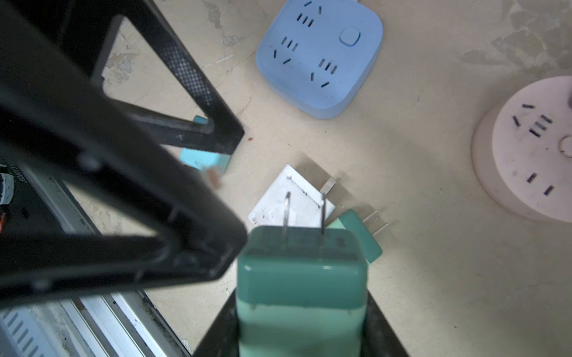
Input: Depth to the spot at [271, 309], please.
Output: around 72 mm
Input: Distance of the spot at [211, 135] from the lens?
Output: around 110 mm
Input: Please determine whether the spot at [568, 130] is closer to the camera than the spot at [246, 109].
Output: yes
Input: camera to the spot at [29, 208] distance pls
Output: around 299 mm
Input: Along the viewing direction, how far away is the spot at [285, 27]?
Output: around 215 mm
